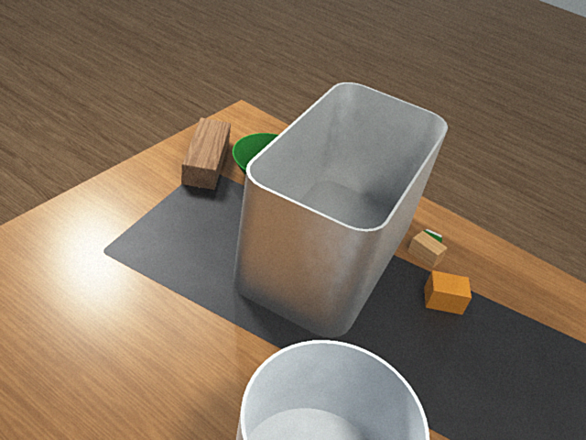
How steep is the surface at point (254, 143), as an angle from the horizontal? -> Around 59°.
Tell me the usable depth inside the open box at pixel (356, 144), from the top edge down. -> Around 17 centimeters.
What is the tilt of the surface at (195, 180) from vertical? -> Around 0°.
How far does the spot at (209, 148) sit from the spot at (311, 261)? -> Around 32 centimeters.
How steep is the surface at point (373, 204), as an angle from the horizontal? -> Around 1°.
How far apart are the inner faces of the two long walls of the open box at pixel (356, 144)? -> Around 16 centimeters.
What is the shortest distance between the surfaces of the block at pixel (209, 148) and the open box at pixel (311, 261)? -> Around 11 centimeters.
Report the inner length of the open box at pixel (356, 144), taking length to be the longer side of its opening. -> Around 28 centimeters.
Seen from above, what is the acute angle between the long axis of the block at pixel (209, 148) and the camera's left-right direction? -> Around 85°.
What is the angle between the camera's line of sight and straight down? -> Around 49°.
